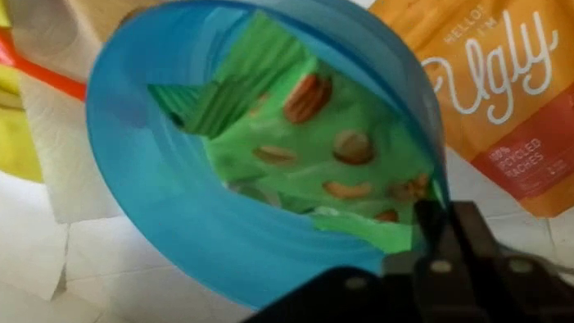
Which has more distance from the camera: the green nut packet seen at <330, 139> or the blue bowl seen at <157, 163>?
The blue bowl is deeper.
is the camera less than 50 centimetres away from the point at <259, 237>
yep
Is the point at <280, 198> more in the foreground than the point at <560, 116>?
yep
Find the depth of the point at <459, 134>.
Somewhere near 39.5 centimetres.
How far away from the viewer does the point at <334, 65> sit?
The depth is 16.5 centimetres.
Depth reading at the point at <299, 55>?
Roughly 16.6 centimetres from the viewpoint.
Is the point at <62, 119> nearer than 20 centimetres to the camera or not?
nope
